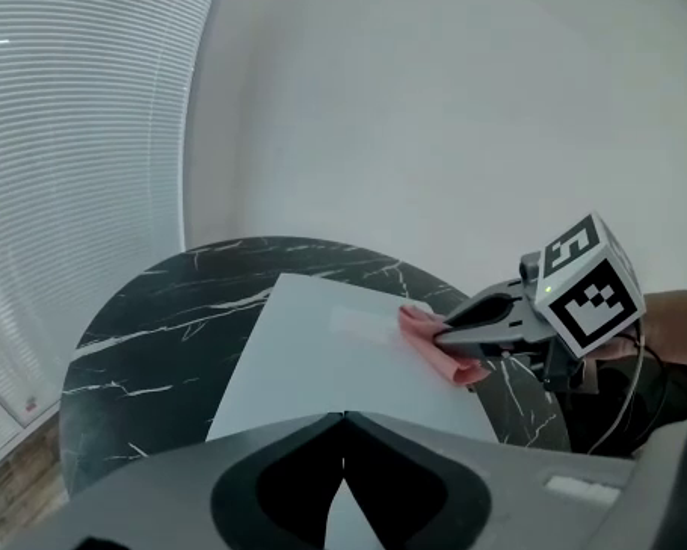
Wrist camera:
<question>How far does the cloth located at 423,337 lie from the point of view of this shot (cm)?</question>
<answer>24.6</answer>
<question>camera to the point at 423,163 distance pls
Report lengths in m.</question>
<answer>0.808</answer>
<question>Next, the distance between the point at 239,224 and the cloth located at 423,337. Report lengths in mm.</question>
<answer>1280</answer>
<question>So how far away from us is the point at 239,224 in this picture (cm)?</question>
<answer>125.6</answer>
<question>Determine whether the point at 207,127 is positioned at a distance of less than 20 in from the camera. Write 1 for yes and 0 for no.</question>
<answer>0</answer>
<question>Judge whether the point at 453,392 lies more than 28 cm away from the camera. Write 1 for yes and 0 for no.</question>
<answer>0</answer>
